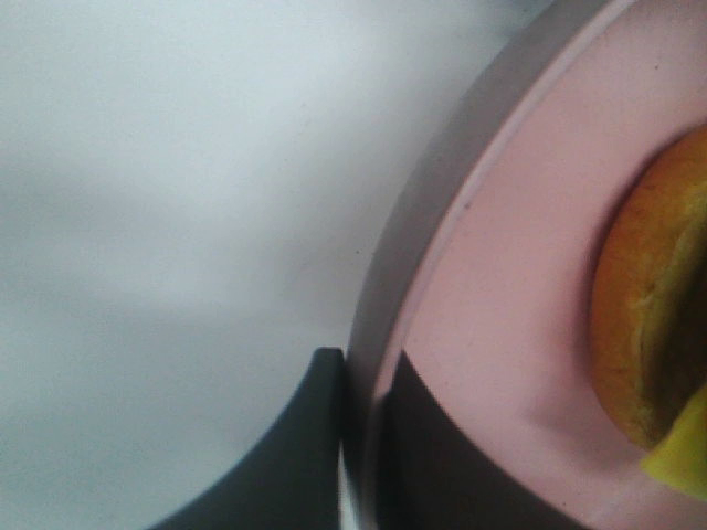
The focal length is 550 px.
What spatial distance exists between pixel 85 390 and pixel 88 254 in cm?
4.4

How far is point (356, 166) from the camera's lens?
0.635ft

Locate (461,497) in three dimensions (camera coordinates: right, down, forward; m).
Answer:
(0.013, 0.030, 0.067)

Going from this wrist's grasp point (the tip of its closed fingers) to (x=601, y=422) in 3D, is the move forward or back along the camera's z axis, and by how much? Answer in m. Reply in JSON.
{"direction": "forward", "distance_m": 0.035}

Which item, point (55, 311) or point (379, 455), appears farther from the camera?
point (55, 311)

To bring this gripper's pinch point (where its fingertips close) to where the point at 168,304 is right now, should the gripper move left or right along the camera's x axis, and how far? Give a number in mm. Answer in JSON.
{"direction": "left", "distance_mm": 60}

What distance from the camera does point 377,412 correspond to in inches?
3.67

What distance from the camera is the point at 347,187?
0.195 meters

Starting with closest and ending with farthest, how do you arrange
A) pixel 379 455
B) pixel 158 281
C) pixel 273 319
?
1. pixel 379 455
2. pixel 158 281
3. pixel 273 319

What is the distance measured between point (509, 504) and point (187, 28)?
143mm

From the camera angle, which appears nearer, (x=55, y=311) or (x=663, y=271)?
(x=663, y=271)

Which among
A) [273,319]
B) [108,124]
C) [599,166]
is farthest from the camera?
[273,319]

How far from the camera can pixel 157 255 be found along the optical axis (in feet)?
0.559

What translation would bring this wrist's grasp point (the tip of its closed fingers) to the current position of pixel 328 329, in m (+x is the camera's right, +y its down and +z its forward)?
(-0.010, 0.002, 0.089)

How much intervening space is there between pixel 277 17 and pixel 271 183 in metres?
0.051

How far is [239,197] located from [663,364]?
0.128 meters

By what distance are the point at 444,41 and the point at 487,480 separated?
0.161 m

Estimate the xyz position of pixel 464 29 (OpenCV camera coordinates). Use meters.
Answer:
(0.039, -0.076, 0.197)

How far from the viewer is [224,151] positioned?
0.559 ft

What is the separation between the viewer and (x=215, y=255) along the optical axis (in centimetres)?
17.9

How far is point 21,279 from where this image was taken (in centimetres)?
15.5

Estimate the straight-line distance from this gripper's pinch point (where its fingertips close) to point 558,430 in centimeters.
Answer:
6.5

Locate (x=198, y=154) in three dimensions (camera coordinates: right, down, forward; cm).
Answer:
(-4.7, -2.7, 16.7)

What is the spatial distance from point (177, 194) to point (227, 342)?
5.5 centimetres

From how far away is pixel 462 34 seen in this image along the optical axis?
0.648 feet

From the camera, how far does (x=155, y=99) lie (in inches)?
6.16

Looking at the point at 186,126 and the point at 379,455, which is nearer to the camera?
the point at 379,455
